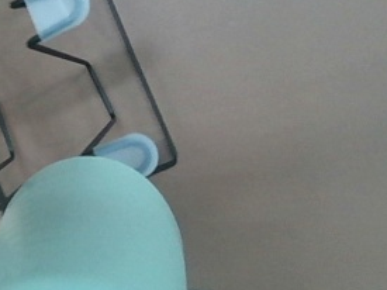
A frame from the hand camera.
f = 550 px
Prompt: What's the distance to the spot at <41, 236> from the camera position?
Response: It's about 14.1 cm away.

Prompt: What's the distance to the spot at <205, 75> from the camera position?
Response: It's about 37.0 cm away.

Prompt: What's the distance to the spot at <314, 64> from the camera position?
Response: It's about 36.9 cm away.

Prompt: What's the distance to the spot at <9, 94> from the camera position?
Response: It's about 37.0 cm away.

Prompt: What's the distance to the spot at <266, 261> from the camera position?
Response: It's about 39.8 cm away.

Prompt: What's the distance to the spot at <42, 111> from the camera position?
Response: It's about 37.3 cm away.

